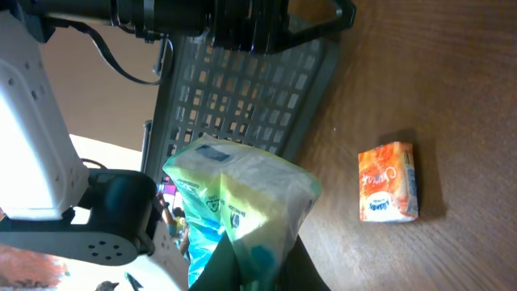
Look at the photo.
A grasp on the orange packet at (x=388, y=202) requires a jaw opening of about 0.053 m.
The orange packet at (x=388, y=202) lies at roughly 0.244 m from the camera.
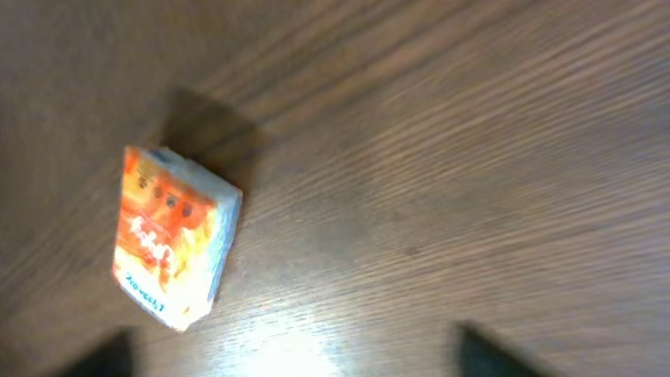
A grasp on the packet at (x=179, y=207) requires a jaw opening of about 0.052 m.
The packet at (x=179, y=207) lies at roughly 0.153 m from the camera.
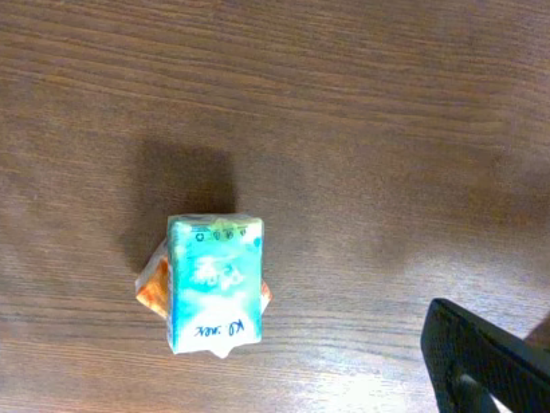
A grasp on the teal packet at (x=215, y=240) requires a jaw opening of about 0.052 m.
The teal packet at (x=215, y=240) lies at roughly 0.238 m from the camera.
